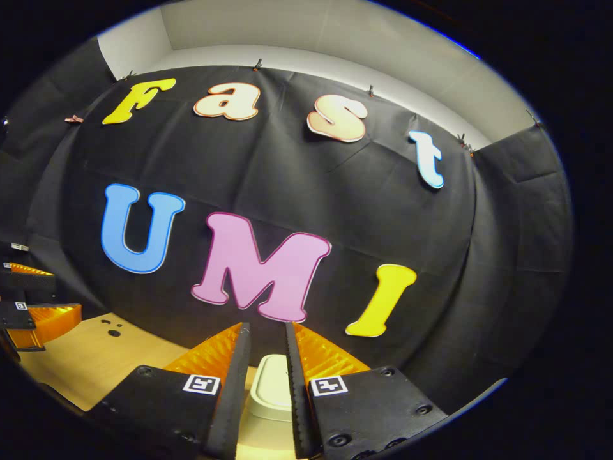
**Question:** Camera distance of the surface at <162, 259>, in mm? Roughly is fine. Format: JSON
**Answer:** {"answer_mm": 480}

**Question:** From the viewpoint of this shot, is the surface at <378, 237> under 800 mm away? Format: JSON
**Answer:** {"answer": true}

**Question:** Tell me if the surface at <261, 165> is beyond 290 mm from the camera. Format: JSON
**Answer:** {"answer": true}

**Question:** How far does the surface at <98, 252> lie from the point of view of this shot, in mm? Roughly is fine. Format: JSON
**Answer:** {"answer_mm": 425}

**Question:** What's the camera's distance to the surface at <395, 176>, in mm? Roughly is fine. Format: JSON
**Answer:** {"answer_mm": 640}

